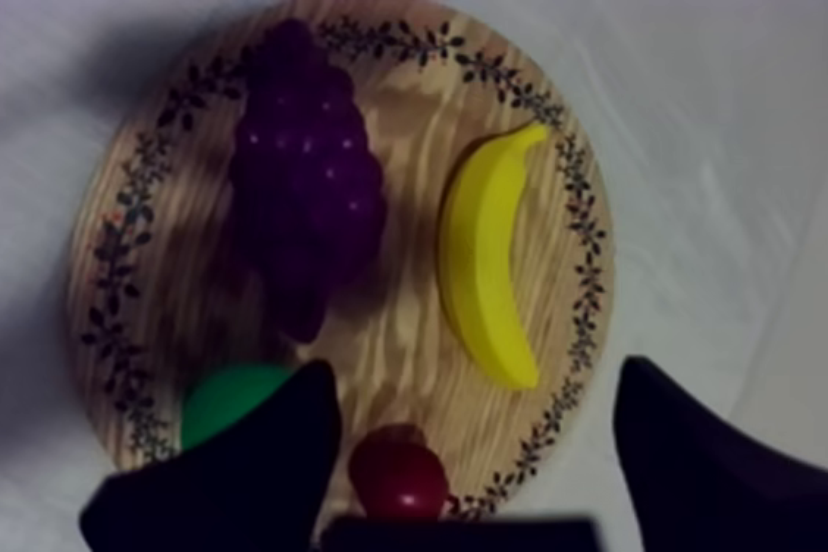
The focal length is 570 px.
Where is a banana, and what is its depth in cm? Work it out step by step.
Location: (492, 257)
Opposite edges: (486, 375), (495, 136)
Size in the image = √((495 − 486)² + (375 − 136)²) = 239 px
True size ≈ 12.4 cm
Distance = focal length × true size ÷ size in the image = 570 × 12.4 ÷ 239 = 29.6 cm
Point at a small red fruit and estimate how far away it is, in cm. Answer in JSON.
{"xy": [398, 474], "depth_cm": 26.3}
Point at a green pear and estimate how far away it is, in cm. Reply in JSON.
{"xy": [232, 400], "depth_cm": 20.2}
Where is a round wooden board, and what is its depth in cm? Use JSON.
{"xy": [417, 345], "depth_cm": 29.6}
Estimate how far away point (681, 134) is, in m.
0.404
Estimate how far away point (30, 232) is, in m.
0.176
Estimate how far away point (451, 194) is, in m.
0.283
